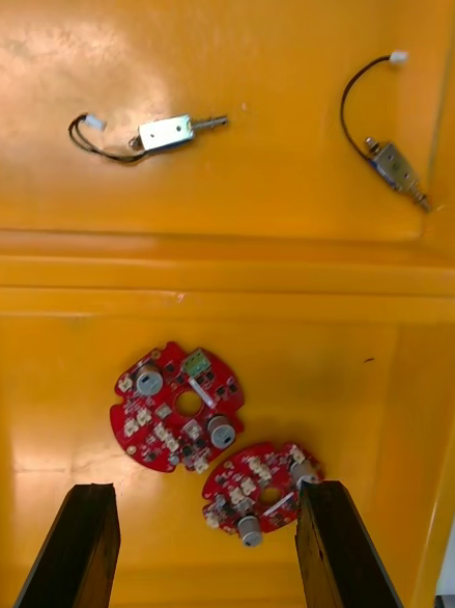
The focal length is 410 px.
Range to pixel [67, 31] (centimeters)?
22.0 centimeters
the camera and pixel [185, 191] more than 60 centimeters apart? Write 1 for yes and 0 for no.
0
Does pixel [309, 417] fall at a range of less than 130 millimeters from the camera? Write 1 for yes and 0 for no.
0
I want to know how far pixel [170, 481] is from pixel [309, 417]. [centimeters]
11.5 centimeters
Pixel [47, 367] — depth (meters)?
0.270 meters
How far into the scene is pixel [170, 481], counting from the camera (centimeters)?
30.4 centimeters
